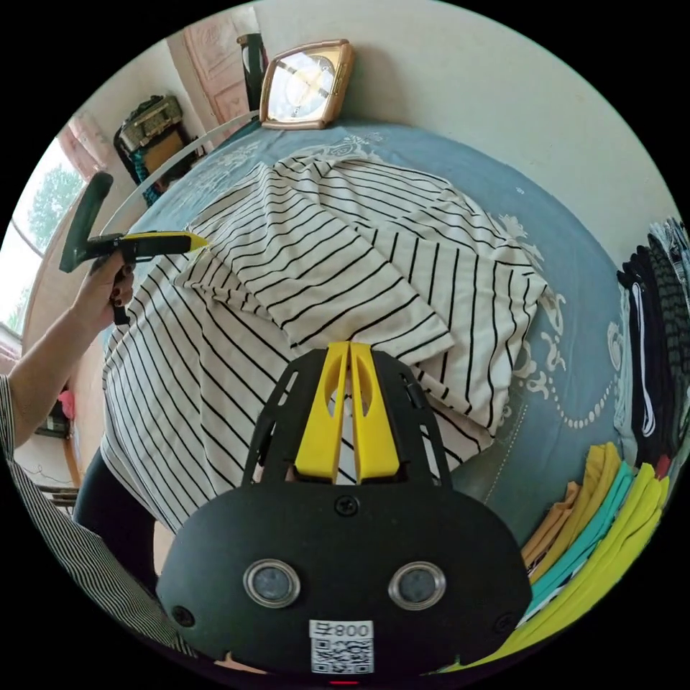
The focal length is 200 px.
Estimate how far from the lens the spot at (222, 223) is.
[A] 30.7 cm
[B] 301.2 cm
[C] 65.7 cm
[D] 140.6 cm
A
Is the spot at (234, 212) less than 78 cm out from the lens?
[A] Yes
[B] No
A
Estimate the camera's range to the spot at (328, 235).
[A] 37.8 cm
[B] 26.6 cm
B
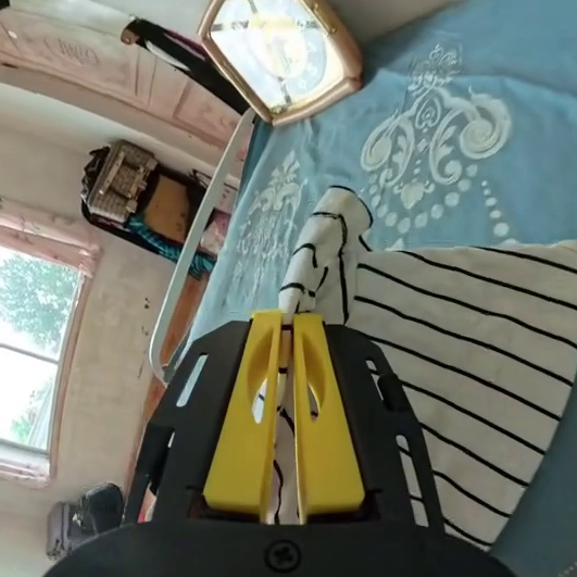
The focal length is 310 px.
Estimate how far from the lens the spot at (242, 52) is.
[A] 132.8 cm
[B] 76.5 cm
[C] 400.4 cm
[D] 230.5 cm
B
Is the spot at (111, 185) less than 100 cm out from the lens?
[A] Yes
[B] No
B
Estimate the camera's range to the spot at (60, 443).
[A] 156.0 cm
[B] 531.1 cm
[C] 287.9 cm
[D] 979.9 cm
C
